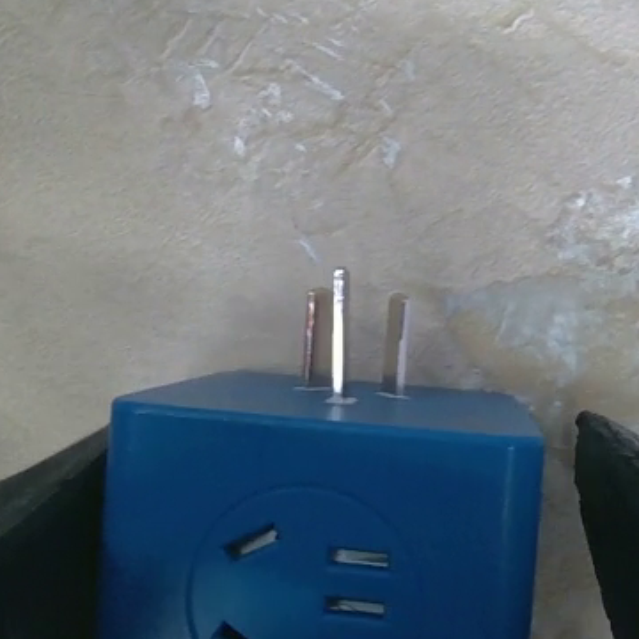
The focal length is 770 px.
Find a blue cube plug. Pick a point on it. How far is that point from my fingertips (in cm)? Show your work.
Where the fingertips would meet: pixel (362, 442), depth ≈ 14.8 cm
Blue cube plug: pixel (323, 503), depth ≈ 9.9 cm
Ahead = object depth − fingertip depth = 9.9 − 14.8 = -4.9 cm
Right of the fingertips ≈ -0.4 cm
Down from the fingertips ≈ -0.1 cm
Straight-line distance = √(ahead² + right² + down²) = √((-4.9)² + (-0.4)² + (-0.1)²) = 4.9 cm
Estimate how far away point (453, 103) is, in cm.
14.9
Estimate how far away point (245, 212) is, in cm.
15.7
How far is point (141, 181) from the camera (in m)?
0.159
